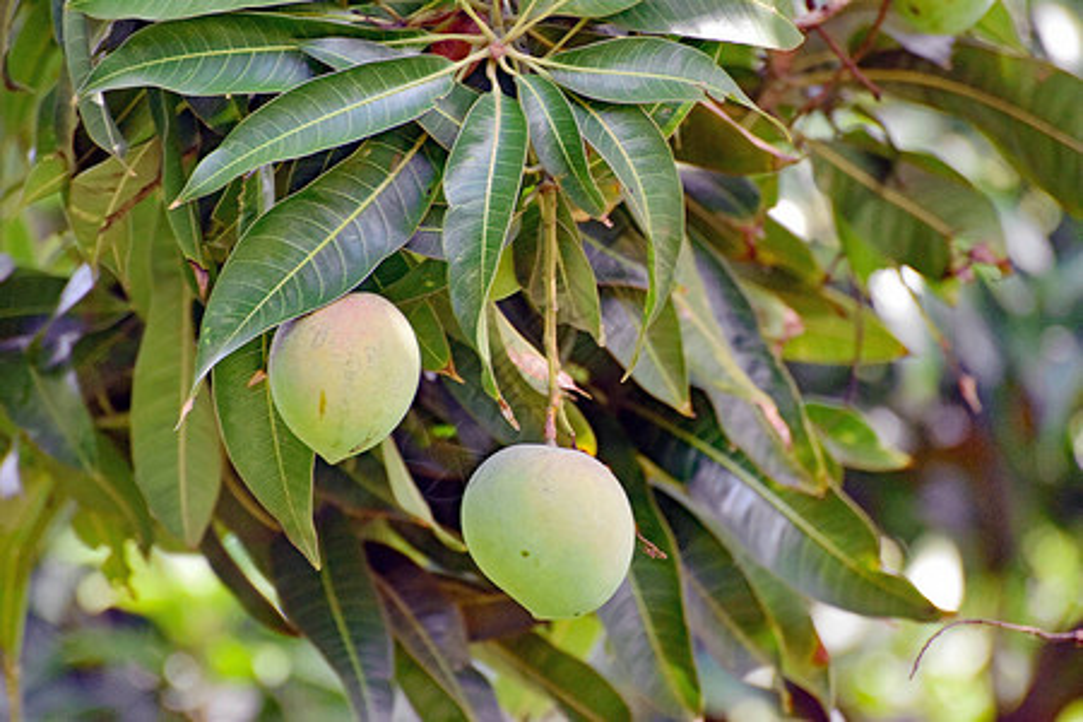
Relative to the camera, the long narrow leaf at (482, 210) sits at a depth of 0.949 m.
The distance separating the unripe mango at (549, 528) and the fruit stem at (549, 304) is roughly 0.112 m.
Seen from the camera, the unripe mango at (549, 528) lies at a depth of 0.941 m.
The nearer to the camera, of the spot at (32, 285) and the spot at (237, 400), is the spot at (237, 400).
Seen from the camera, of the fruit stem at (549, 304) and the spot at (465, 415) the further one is the spot at (465, 415).
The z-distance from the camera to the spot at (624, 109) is 1.007 m.
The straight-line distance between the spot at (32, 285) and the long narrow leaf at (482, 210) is 0.506 m.
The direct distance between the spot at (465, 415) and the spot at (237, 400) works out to 0.232 m.
